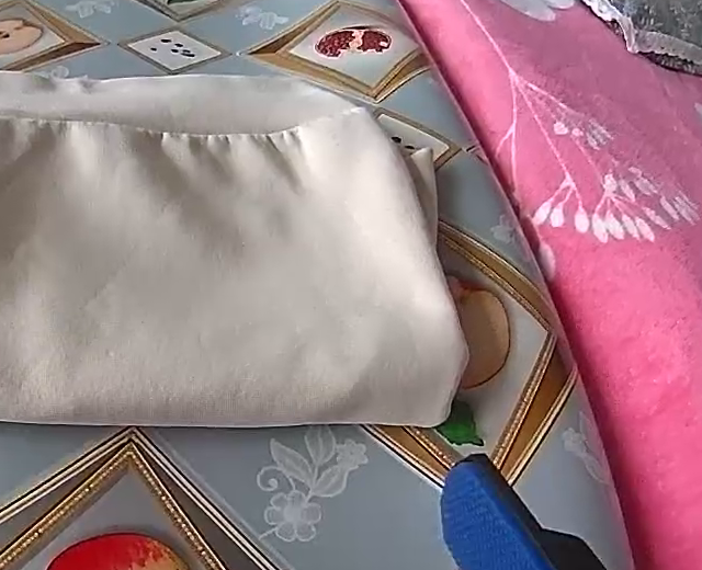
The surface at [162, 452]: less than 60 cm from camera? Yep.
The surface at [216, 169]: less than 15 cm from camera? Nope.
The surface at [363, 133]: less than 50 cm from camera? Yep.
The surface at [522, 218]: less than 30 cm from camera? Nope.
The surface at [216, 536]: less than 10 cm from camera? Nope.
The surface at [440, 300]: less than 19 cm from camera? Nope.
